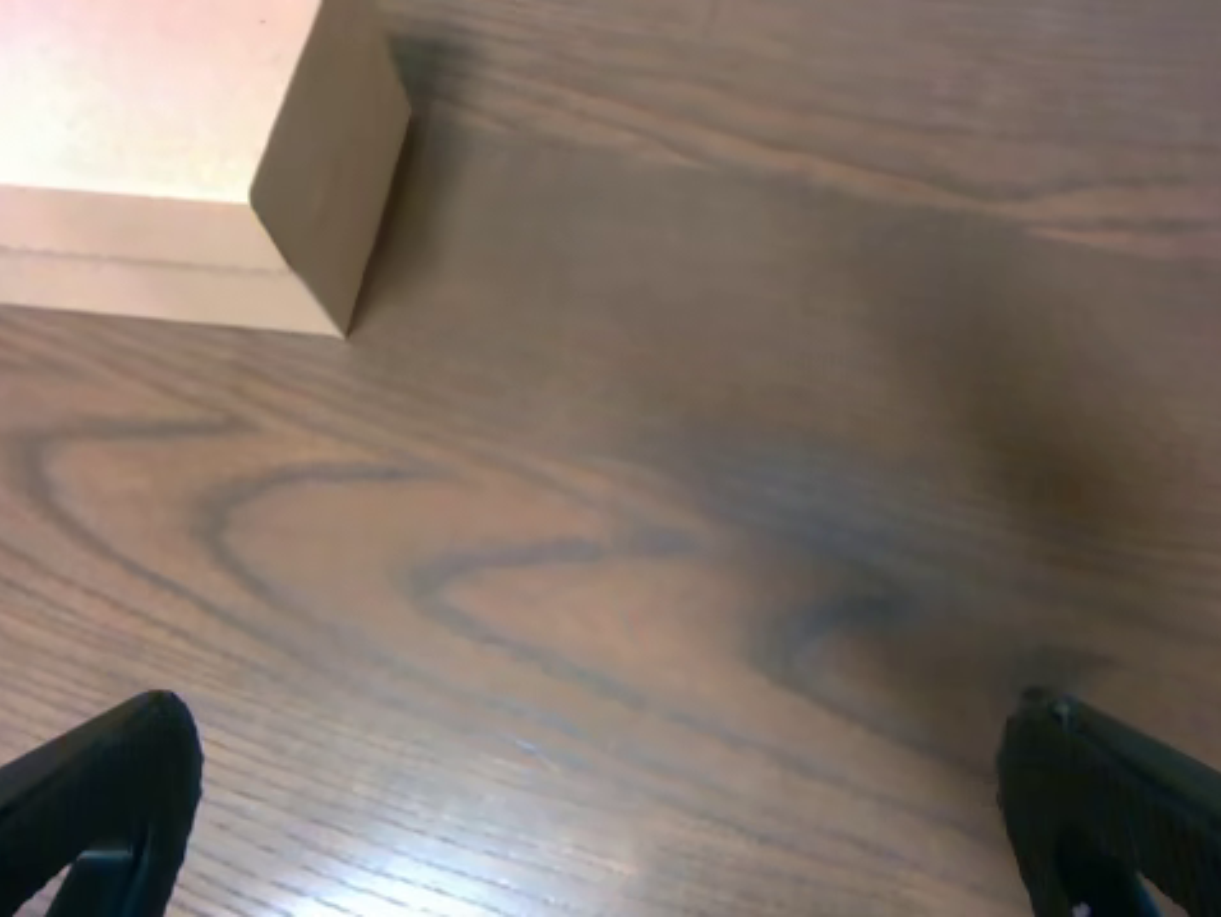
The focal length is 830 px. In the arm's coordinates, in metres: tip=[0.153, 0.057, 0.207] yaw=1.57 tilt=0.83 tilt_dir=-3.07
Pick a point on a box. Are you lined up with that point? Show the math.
Box: pixel (118, 154)
Going straight down, the gripper lands at: (638, 789)
Offset right in the image ≈ -0.174 m
Offset up in the image ≈ 0.199 m
Image right, in the arm's axes = (cos(yaw), sin(yaw)) = (cos(1.57), sin(1.57)) = (0.001, 1.000)
Image up, in the arm's axes = (-sin(yaw), cos(yaw)) = (-1.000, 0.001)
Move = offset right × image right + offset up × image up = -0.174 × (0.001, 1.000) + 0.199 × (-1.000, 0.001) = (-0.199, -0.174) m
Target = tip + move = (0.153, 0.057) + (-0.199, -0.174) = (-0.046, -0.117) m
Length of the move = √((-0.199)² + (-0.174)²) = 0.264 m
Lined up (within 0.02 m)? 0.264 ≥ 0.02, so no
